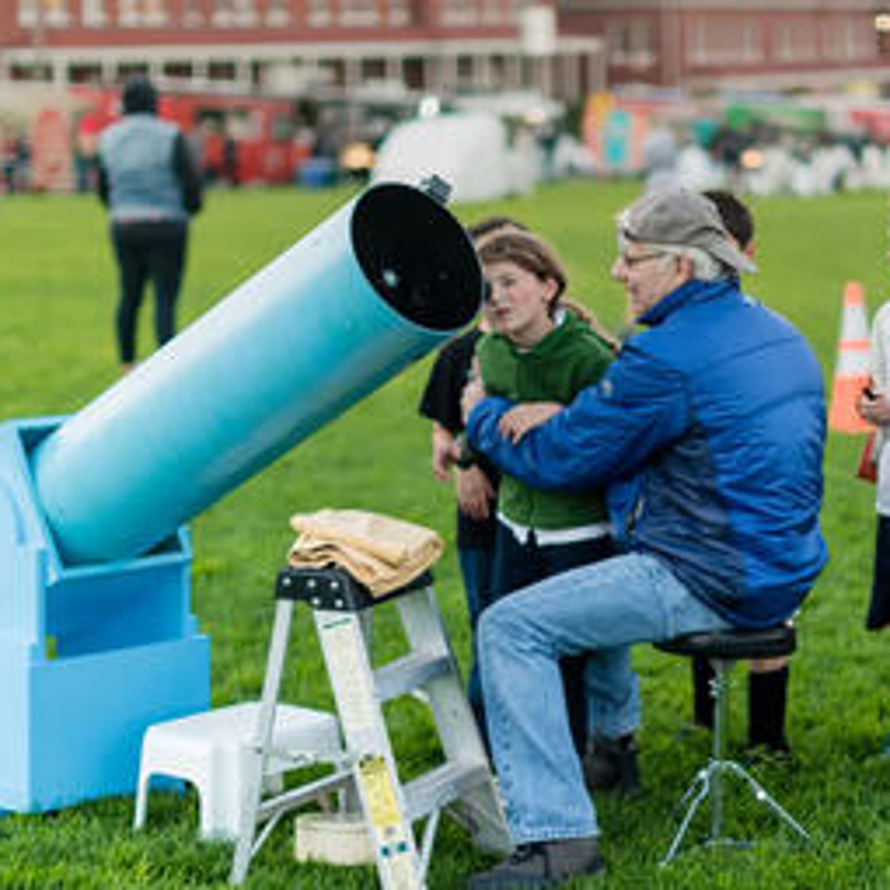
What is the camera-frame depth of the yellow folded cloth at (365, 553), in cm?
480.9
